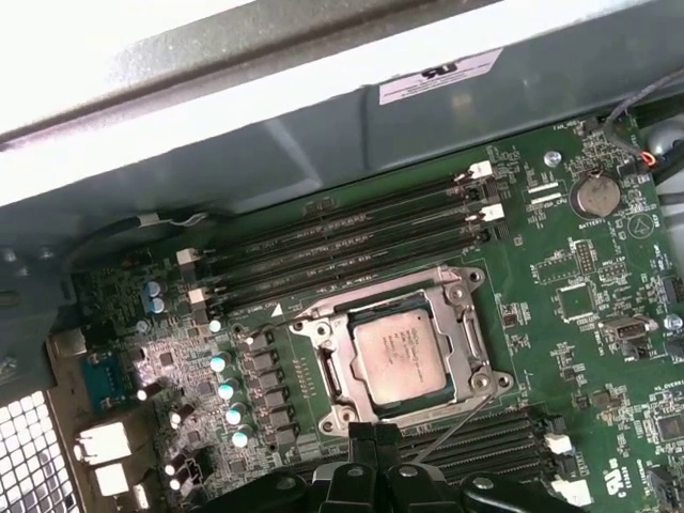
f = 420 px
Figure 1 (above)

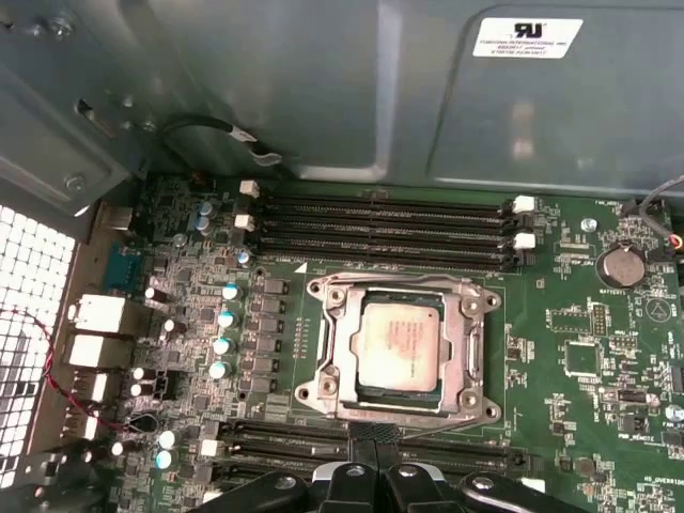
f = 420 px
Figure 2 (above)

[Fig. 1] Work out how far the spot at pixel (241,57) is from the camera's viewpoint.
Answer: Depth: 2.7 inches.
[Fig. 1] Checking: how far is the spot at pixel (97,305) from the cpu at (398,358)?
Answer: My estimate is 6.5 inches.
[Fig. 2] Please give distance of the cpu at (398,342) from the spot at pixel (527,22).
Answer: approx 5.7 inches
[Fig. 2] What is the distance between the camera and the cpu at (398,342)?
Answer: Maybe 8.4 inches.
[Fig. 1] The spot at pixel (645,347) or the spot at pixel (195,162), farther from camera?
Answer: The farther one is the spot at pixel (645,347).
